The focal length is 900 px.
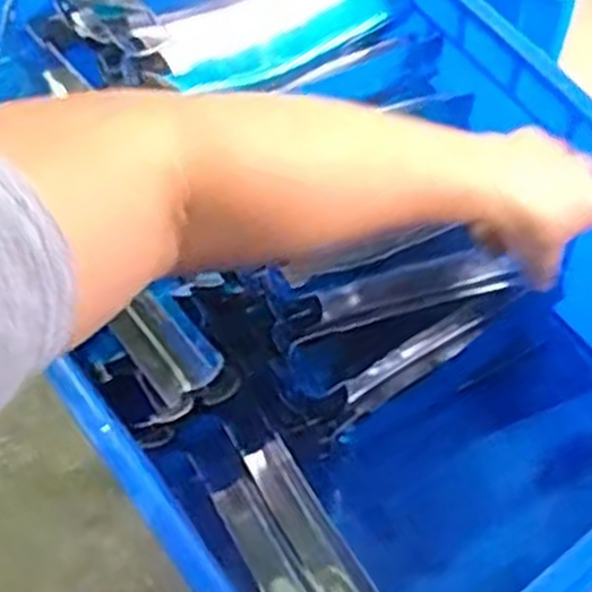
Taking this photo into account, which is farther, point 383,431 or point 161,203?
point 383,431

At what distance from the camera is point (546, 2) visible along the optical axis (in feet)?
2.65

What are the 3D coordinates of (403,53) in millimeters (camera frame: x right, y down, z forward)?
(77, -172, 644)

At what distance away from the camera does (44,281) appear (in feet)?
0.85

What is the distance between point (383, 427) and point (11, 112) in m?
0.39

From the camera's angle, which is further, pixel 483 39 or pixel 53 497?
pixel 53 497

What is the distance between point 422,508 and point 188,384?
20.7 cm

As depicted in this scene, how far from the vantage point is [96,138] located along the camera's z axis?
32.1 cm

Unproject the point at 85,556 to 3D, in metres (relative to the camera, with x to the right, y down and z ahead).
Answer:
(-0.286, 0.359, 1.270)

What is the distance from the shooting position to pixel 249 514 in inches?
24.49

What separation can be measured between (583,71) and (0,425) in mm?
888

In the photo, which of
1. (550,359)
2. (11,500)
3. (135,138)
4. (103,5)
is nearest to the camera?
(135,138)

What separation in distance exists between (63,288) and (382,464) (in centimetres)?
41.2

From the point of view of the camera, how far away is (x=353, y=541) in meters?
0.62

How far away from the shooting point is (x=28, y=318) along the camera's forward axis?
10.09 inches

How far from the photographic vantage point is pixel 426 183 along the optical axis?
0.41 metres

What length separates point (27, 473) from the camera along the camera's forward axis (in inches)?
50.77

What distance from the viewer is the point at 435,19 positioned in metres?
0.63

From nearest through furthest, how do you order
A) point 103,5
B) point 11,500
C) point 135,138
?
point 135,138
point 103,5
point 11,500

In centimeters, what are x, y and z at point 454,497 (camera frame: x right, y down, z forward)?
(11.4, 14.5, 63.4)

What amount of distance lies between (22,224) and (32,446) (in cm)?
110.0

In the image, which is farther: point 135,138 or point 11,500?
point 11,500

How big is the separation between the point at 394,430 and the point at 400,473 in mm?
31
